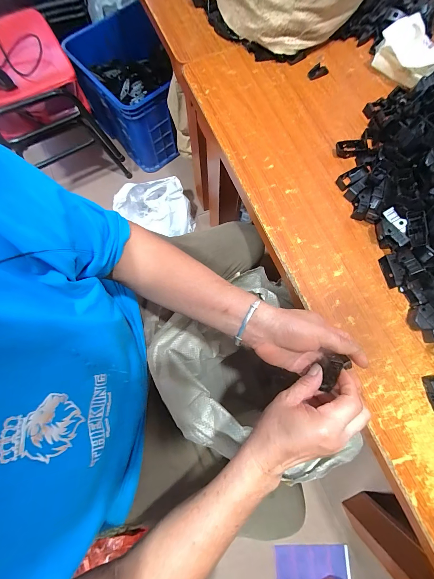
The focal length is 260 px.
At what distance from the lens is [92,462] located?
27.1cm

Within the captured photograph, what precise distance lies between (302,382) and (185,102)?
0.801 m

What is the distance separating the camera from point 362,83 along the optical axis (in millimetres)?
511

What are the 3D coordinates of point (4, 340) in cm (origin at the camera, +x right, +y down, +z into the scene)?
(-16.4, 3.9, 20.5)

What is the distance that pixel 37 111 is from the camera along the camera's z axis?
2.744ft

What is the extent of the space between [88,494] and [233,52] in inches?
29.34

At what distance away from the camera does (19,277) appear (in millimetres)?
216

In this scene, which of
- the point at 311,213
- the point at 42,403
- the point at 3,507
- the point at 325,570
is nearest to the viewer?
the point at 3,507

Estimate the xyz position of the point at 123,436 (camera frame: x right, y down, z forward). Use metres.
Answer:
(-0.120, 0.188, 0.340)

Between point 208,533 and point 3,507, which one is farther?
point 208,533

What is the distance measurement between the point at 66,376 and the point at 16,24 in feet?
3.622

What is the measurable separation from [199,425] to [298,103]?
2.019 feet

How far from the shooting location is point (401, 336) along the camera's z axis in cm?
38.5

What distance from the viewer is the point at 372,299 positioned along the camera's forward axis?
39.9cm

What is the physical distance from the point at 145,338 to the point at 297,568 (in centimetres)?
89.2

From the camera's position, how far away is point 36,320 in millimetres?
221

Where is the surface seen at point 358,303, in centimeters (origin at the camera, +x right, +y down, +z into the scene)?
(21.2, 2.1, 39.6)

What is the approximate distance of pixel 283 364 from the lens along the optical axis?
1.091 ft

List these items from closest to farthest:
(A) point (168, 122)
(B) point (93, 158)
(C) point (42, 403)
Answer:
(C) point (42, 403) → (A) point (168, 122) → (B) point (93, 158)

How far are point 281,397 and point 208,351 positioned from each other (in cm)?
26.5

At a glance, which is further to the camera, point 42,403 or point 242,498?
point 242,498

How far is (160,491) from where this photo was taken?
0.406 meters

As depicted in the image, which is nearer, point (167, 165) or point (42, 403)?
point (42, 403)
